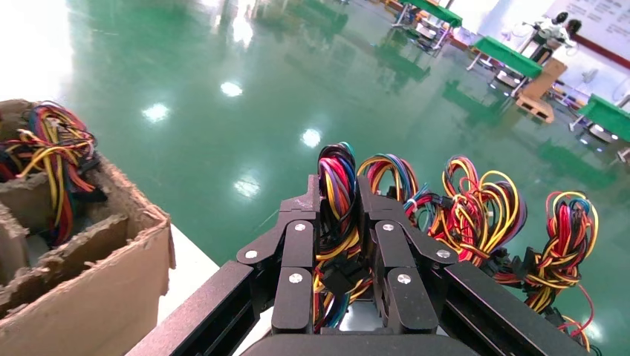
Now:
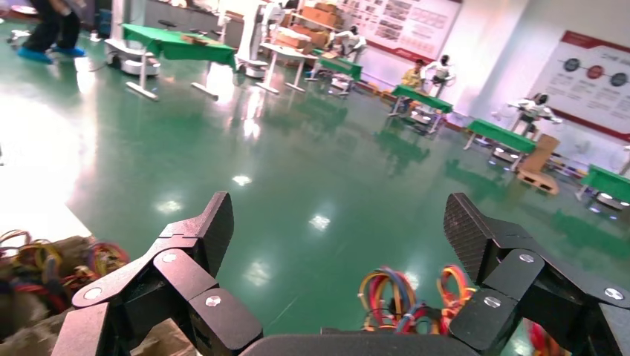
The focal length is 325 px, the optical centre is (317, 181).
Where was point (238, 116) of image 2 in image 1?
[228, 13]
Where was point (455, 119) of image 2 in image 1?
[461, 36]
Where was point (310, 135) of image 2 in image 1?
[305, 41]
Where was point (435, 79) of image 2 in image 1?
out of view
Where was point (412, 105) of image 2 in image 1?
[419, 16]
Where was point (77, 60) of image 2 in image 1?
out of view
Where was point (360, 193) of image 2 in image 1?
[355, 108]
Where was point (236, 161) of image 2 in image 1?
[225, 66]
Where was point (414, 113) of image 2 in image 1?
[419, 26]
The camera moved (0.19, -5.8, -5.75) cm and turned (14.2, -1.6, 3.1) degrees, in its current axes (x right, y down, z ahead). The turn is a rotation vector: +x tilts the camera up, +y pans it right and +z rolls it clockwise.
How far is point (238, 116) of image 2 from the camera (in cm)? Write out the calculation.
Same point in image 1: (228, 13)
Lens distortion: small
With the camera's turn undone = (228, 13) rotated by (-14.2, 1.6, -3.1) degrees = (239, 110)
Disparity in y = 110 - 116 = -6 px, too small to triangulate
Estimated depth ~ 349.2 cm
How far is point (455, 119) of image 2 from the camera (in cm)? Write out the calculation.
Same point in image 1: (461, 36)
Lens distortion: small
With the camera's turn undone = (461, 36) rotated by (-14.2, 1.6, -3.1) degrees = (455, 116)
Disparity in y = 116 - 119 = -3 px, too small to triangulate
Estimated depth ~ 611.9 cm
